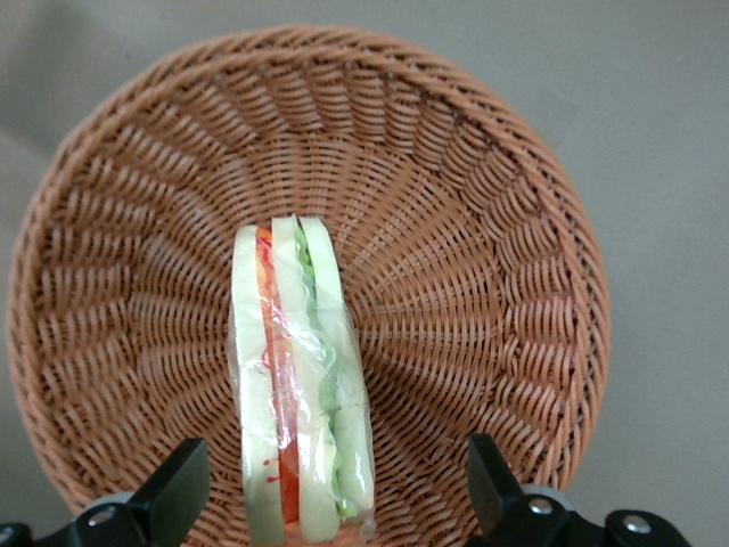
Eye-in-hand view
Do the jaws appear to the left of the sandwich located at 297,388? Reply YES or NO. NO
In this photo, is the basket located at 478,204 on the left or the right side of the gripper? right
For the gripper to reach the basket located at 478,204, is the correct image-space direction down or up? up
On the screen, to get to the basket located at 478,204, which vertical direction does the sandwich located at 297,388 need to take? up
